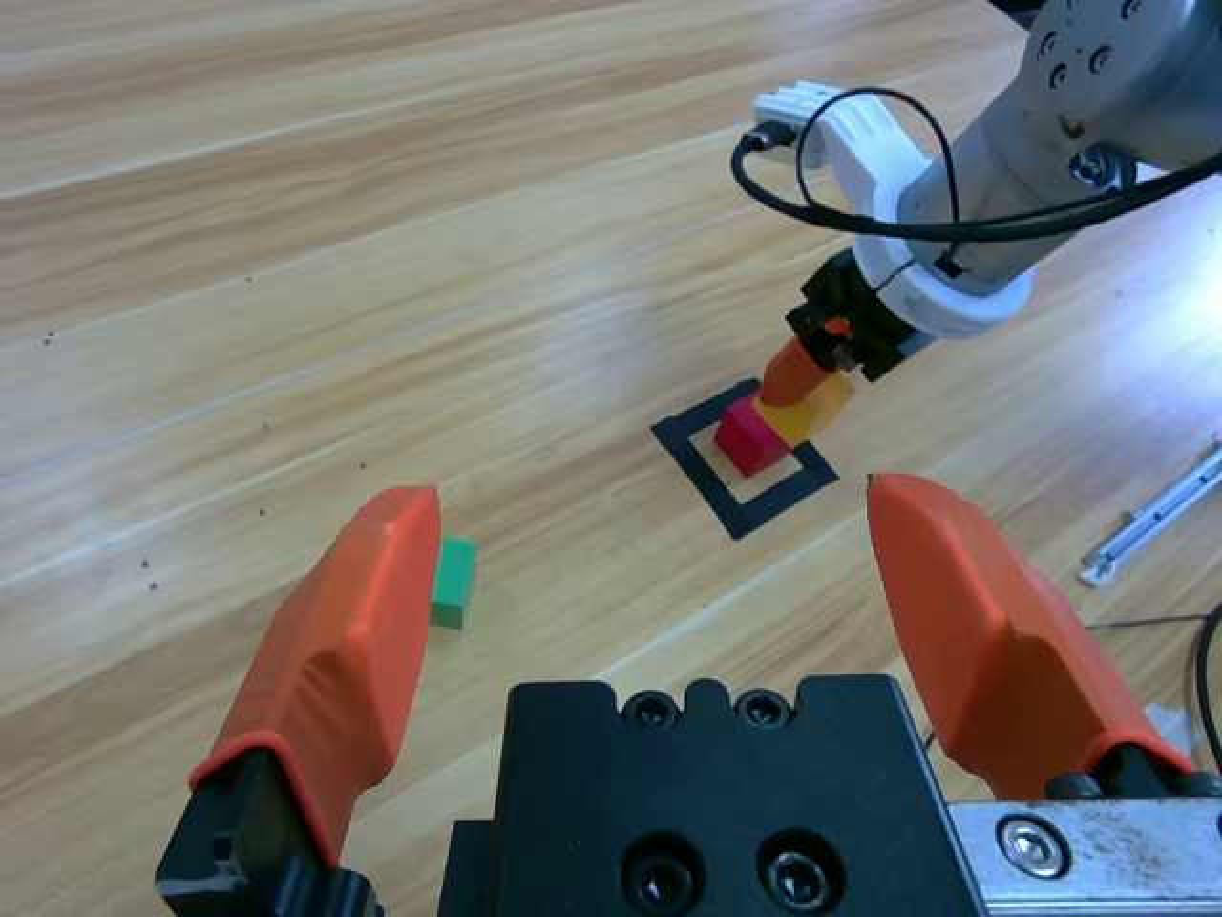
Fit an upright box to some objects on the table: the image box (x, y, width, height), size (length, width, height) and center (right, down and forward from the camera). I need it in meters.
1. red cube: [714, 395, 76, 83], [0.048, 0.024, 0.047], [0.096, -0.012, 0.522] m

